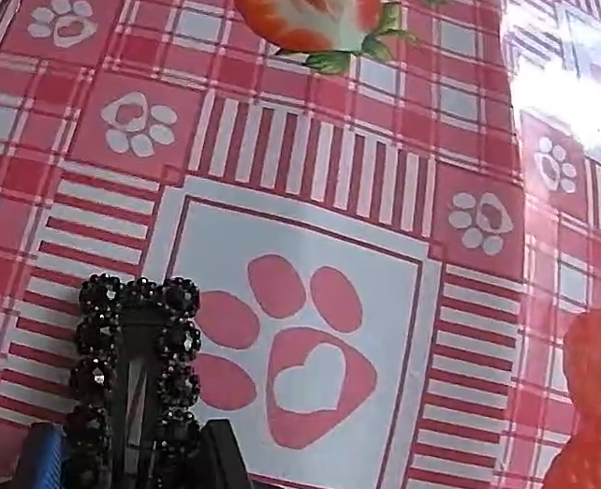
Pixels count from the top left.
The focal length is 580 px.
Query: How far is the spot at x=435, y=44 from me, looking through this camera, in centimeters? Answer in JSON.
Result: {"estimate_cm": 17.8}
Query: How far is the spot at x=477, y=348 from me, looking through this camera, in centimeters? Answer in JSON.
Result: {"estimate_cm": 15.2}
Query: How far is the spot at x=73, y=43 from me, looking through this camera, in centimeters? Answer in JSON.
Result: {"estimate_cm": 14.6}
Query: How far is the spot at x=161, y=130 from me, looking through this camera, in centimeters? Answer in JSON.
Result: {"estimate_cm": 14.5}
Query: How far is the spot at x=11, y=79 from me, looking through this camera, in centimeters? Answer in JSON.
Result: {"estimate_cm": 13.8}
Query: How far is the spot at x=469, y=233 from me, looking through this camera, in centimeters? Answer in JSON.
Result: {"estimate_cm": 16.0}
